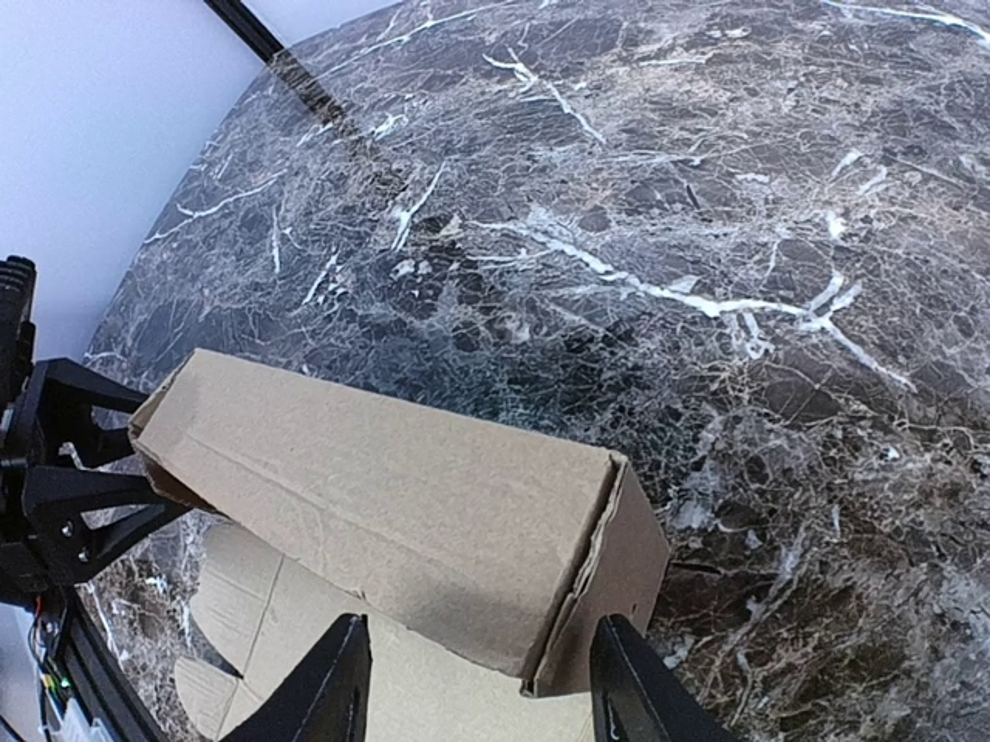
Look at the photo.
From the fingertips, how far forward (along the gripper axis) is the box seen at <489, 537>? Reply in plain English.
About 2.1cm along the axis.
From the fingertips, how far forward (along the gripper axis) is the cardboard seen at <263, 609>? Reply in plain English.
About 10.0cm along the axis.
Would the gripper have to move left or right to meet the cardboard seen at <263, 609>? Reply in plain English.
Confirmed: left.
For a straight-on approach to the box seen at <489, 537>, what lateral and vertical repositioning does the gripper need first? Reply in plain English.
Slide 0.2cm right and 0.9cm up.
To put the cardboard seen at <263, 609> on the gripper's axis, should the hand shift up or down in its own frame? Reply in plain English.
The gripper should go down.
